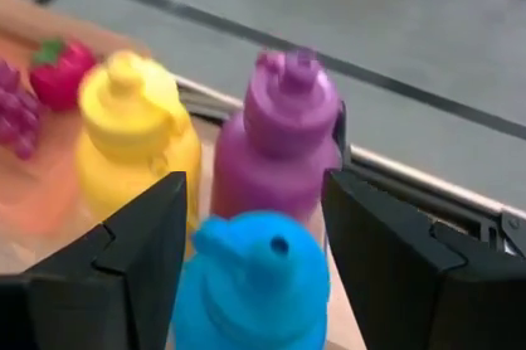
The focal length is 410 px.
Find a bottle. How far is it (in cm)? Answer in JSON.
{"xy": [139, 140], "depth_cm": 18.8}
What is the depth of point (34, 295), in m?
0.035
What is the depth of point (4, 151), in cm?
37.7
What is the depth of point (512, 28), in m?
2.011
